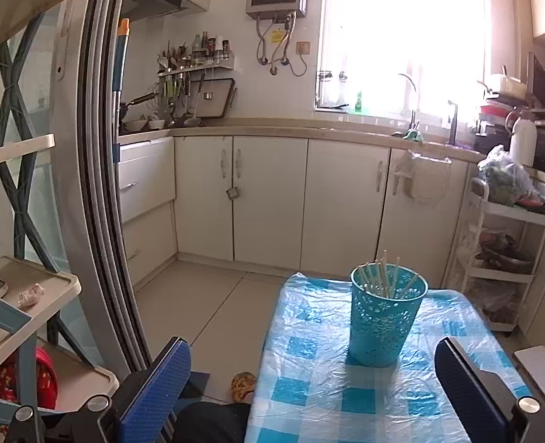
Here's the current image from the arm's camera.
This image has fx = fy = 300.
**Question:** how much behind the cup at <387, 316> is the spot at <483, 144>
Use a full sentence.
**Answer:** The camera's distance to the spot at <483, 144> is greater than its distance to the cup at <387, 316> by 96 centimeters.

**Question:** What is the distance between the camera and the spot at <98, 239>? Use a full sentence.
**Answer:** Measured from the camera, the spot at <98, 239> is 39 centimeters away.

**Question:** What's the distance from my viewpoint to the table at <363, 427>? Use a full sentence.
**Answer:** As far as I can tell, the table at <363, 427> is 35 centimeters from the camera.

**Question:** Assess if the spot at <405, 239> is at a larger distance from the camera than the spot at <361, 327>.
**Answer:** Yes

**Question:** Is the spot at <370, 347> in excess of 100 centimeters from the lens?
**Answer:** No

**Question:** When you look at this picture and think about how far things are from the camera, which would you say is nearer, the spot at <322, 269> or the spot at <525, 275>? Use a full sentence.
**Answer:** Between the spot at <322, 269> and the spot at <525, 275>, the one closer to the camera is the spot at <525, 275>.

